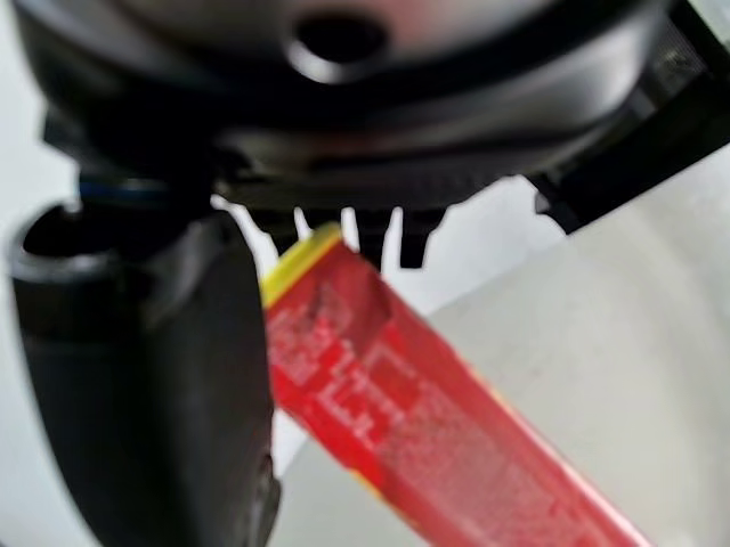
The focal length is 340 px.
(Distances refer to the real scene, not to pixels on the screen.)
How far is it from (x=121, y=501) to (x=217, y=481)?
17mm

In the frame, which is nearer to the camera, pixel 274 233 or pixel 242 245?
pixel 242 245

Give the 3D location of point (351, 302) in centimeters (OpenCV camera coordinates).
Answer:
(-0.4, 0.6, 11.6)

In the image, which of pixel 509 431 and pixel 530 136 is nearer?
pixel 530 136

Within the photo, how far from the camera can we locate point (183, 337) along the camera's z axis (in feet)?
0.201

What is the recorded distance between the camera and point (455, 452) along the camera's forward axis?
119 mm

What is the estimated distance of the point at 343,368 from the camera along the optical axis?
0.115 m

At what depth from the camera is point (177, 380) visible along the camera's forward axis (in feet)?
0.204

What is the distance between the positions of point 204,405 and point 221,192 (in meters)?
0.042

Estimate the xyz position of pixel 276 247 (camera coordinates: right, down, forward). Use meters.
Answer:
(-0.031, -0.014, 0.124)

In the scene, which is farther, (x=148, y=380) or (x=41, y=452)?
(x=41, y=452)

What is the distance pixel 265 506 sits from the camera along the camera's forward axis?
0.317ft

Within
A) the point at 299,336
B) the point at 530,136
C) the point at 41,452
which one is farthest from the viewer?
the point at 41,452

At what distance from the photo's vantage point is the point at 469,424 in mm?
121

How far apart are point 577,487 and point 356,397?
3.67 inches

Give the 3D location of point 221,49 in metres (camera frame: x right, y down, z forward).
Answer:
(-0.018, -0.030, 0.044)

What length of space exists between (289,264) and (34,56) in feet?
0.250

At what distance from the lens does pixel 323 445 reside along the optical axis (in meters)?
0.118

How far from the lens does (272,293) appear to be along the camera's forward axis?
4.40 inches

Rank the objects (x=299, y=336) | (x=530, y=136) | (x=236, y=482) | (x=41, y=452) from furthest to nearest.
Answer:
(x=41, y=452)
(x=299, y=336)
(x=236, y=482)
(x=530, y=136)

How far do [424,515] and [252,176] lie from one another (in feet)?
0.395

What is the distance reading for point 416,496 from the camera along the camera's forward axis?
11.8cm
